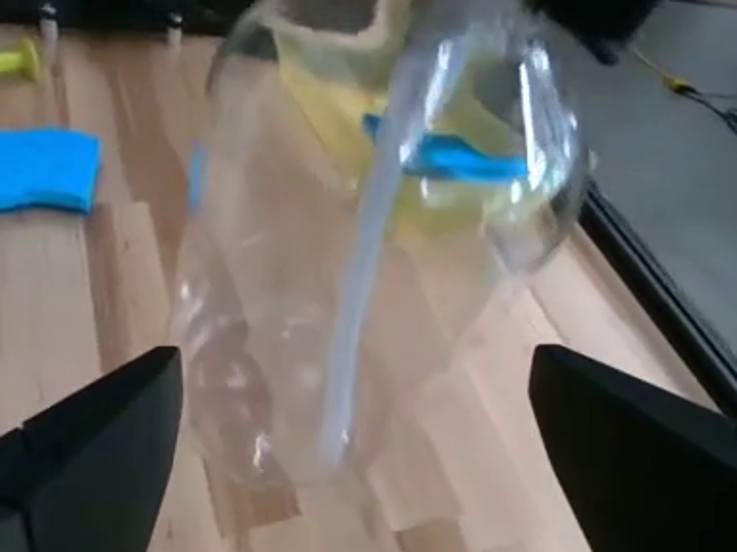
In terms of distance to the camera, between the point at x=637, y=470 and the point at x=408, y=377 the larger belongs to the point at x=408, y=377.
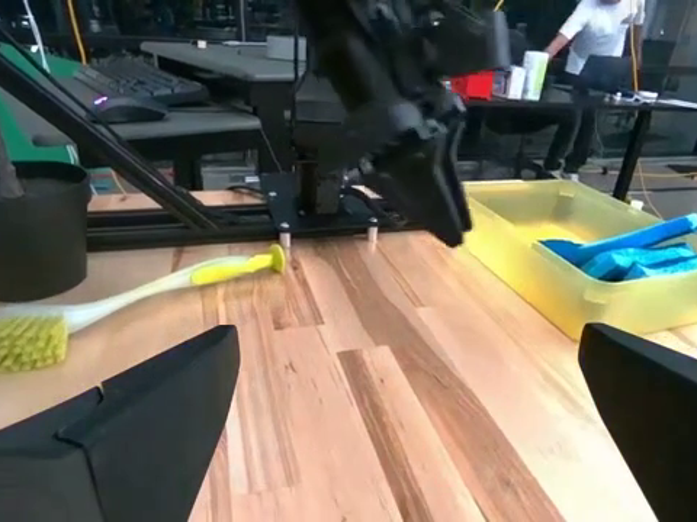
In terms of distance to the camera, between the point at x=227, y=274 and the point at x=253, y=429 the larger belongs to the point at x=227, y=274.
